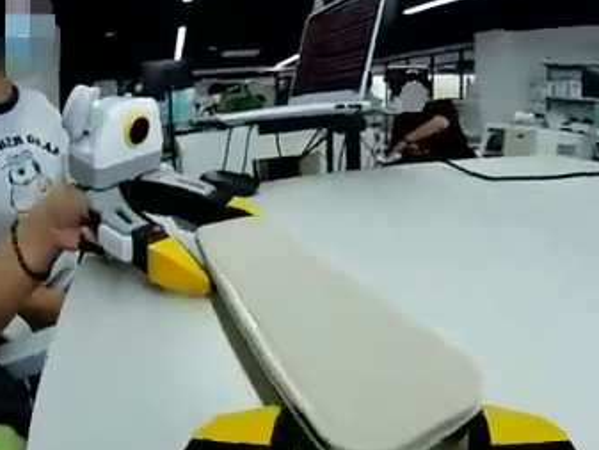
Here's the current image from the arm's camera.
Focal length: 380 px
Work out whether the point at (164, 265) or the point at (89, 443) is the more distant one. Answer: The point at (164, 265) lies farther out.
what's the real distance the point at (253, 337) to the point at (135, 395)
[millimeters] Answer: My estimate is 67 millimetres.
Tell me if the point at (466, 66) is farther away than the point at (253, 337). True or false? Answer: true
